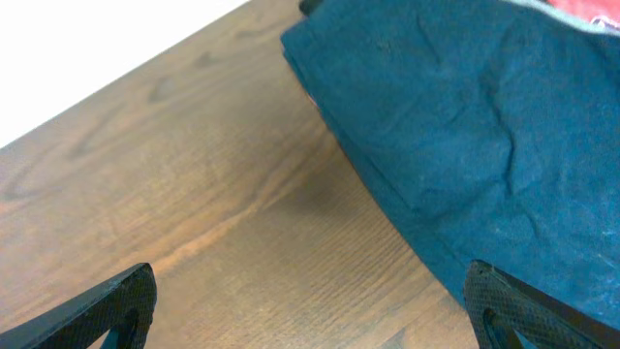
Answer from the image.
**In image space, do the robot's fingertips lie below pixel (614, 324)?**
No

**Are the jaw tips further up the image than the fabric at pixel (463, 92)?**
No

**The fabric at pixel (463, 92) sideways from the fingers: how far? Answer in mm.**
Right: 177 millimetres

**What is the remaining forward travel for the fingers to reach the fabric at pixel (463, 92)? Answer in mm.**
Approximately 293 millimetres

